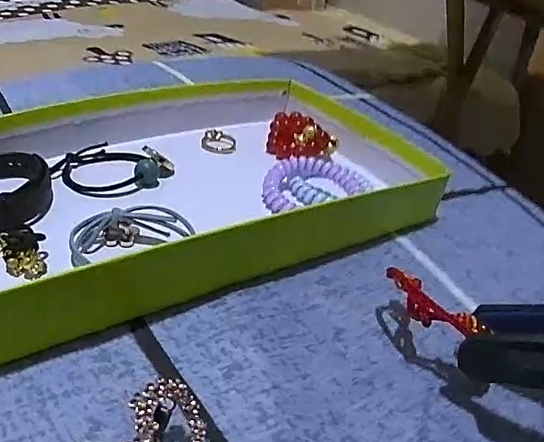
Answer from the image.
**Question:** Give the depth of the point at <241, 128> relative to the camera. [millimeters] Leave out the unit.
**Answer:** 350

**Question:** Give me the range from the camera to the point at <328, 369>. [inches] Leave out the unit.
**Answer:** 7.0

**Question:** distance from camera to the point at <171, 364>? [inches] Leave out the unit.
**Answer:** 6.4

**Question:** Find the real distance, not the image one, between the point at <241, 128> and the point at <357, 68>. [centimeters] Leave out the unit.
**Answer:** 53.4

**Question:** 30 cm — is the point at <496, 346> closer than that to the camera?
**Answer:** yes

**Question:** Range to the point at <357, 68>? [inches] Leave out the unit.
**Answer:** 32.1

